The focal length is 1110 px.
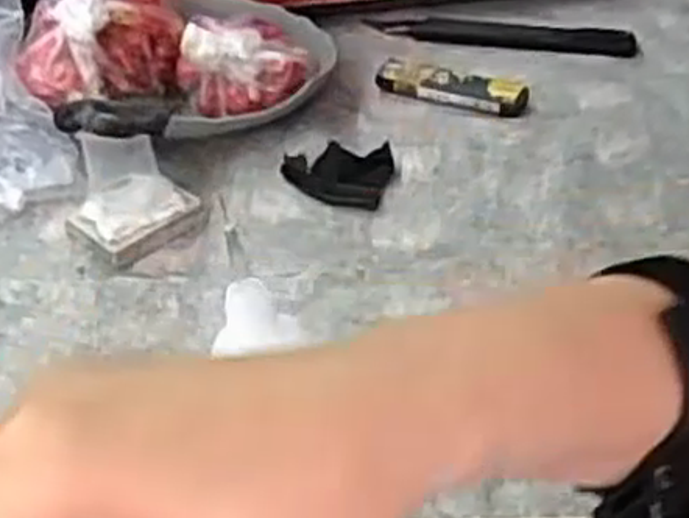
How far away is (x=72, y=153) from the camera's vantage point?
1.764 feet

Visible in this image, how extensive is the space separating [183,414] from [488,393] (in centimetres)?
6.4

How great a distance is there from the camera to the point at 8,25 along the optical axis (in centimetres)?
55.9

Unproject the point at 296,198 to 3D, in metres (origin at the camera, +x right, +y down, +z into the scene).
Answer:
(-0.022, -0.028, 0.520)

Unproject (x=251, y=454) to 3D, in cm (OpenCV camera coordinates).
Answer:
(-1.8, 3.8, 21.5)

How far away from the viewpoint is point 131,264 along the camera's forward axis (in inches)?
19.41

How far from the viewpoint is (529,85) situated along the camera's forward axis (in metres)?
0.572

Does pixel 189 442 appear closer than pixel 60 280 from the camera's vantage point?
Yes

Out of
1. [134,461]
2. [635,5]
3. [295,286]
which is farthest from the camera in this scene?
[635,5]

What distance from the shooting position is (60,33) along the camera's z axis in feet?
1.814

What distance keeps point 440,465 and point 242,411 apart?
0.042 metres

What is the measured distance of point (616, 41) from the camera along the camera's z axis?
1.945 ft

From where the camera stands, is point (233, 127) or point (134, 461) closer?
point (134, 461)

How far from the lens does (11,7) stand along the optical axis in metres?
0.557

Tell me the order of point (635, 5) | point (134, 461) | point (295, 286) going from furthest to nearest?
1. point (635, 5)
2. point (295, 286)
3. point (134, 461)

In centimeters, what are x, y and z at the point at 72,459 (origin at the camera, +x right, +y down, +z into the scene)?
(-4.9, 3.6, 20.2)

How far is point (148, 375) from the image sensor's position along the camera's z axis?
224 mm

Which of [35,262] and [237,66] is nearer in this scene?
[35,262]

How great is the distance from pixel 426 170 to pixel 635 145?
99 millimetres

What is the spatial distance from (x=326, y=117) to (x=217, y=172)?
66 millimetres

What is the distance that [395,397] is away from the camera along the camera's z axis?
0.750 feet

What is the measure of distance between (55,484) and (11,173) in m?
0.358

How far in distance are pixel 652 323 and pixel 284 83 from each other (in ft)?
1.082
